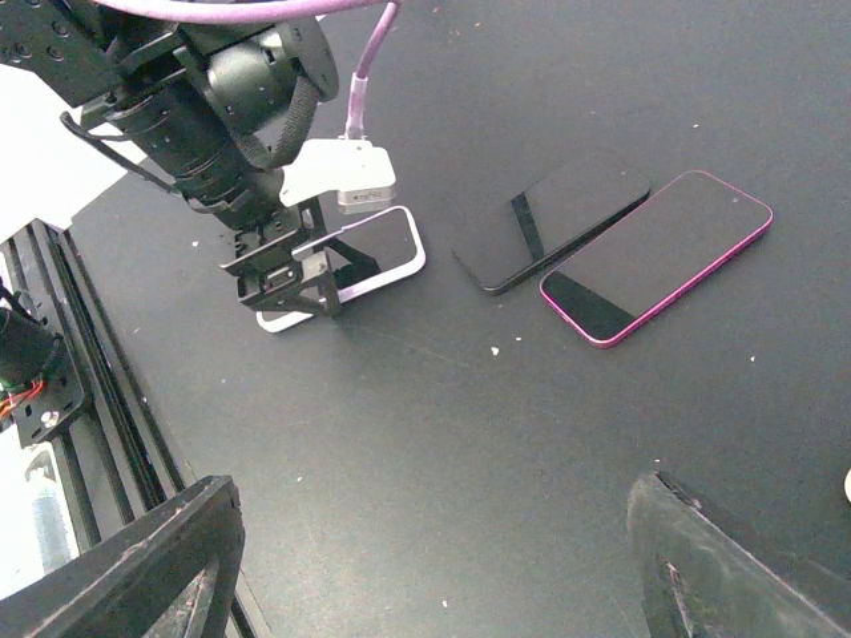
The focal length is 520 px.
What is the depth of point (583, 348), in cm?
34.0
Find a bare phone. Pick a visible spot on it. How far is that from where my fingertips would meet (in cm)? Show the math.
Where the fingertips would meet: pixel (435, 501), depth ≈ 9.6 cm
Bare phone: pixel (681, 235), depth ≈ 34.9 cm
Forward = object depth - fingertip depth = 34.9 - 9.6 = 25.3 cm
Right of the fingertips ≈ 17.4 cm
Down from the fingertips ≈ -9.1 cm
Total distance = √(forward² + right² + down²) = √(25.3² + 17.4² + (-9.1)²) = 32.0 cm
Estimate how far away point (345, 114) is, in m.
0.59
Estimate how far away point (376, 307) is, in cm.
42.0
